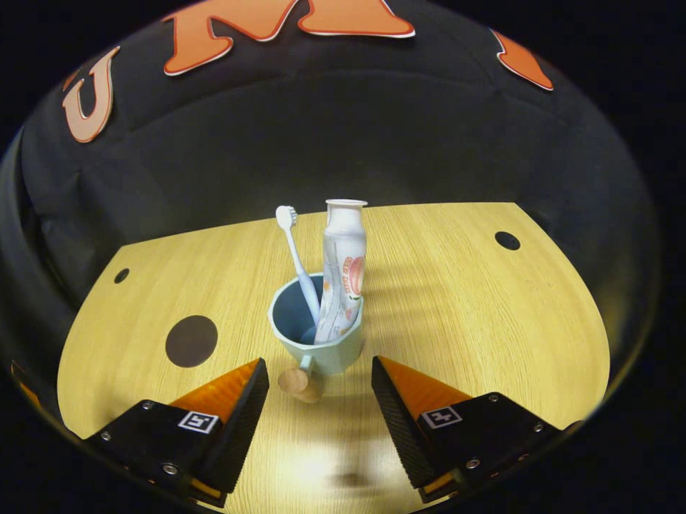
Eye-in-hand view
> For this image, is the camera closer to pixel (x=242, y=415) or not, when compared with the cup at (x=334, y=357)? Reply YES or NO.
YES.
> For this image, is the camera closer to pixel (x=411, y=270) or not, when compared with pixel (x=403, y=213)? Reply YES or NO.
YES.
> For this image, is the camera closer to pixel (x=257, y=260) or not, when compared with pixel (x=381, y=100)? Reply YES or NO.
NO.
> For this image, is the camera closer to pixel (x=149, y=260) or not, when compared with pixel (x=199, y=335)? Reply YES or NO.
NO.
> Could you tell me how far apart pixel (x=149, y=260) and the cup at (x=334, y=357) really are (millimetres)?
approx 504 mm
